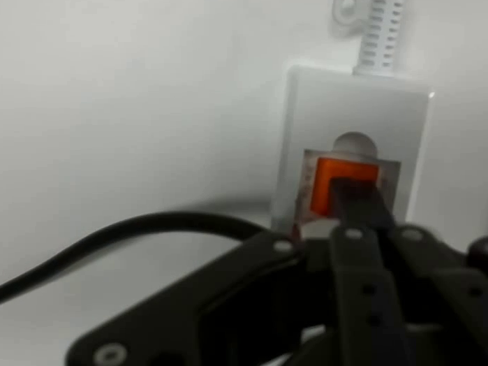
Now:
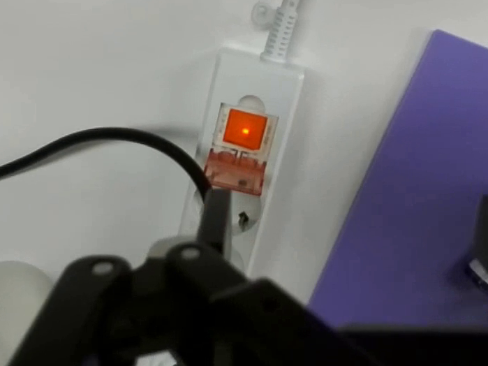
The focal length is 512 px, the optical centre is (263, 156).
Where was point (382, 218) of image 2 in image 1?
out of view
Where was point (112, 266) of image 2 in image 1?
on the gripper
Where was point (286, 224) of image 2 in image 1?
hidden
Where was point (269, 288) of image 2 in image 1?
on the gripper
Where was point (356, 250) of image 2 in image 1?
out of view
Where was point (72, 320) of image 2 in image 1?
on the gripper
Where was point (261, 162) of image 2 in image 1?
hidden
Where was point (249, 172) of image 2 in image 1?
hidden
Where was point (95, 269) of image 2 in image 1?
on the gripper
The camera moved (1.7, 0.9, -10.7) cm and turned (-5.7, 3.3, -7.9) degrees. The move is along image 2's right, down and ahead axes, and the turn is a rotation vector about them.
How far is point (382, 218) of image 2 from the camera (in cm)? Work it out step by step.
Same point in image 1: out of view, so can't triangulate
Depth by eye ≈ 34.5 cm
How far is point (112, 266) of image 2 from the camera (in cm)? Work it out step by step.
Same point in image 1: it moves with the camera, so can't triangulate
Depth by eye ≈ 11.1 cm
